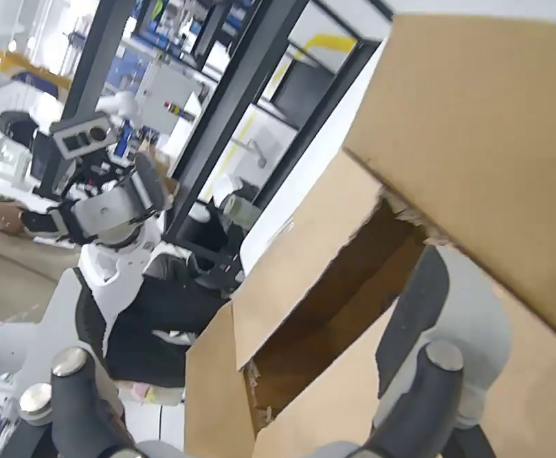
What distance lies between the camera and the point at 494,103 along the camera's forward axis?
193mm

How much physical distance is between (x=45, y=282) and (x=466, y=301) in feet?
3.098

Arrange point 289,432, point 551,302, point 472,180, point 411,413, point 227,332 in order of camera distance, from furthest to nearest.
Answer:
point 227,332
point 289,432
point 472,180
point 551,302
point 411,413

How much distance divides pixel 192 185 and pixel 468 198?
765 mm

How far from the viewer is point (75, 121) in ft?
1.144

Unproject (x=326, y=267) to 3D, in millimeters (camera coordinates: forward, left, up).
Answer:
(286, -40, -37)

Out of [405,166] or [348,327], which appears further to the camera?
[348,327]

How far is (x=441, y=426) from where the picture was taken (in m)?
0.063

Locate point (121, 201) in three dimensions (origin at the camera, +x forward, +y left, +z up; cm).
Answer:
(33.6, 16.2, 2.4)

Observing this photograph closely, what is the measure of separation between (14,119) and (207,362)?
1738 mm

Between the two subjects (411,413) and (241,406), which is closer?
(411,413)

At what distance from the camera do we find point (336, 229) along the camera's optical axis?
0.952 feet

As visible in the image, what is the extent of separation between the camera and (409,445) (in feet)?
0.200

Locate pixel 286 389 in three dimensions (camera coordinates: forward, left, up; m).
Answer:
(0.353, -0.008, -0.176)

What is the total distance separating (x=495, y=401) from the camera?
0.151m

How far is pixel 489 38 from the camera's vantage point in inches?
7.95

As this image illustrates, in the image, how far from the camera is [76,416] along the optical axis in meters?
0.065

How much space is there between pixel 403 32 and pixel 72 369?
1.044 feet

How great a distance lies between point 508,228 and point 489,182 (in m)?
0.029

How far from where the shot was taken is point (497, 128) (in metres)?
0.189

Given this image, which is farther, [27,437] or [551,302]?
[551,302]

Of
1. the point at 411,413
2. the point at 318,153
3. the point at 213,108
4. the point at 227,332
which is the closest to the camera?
the point at 411,413

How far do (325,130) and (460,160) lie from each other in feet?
1.710
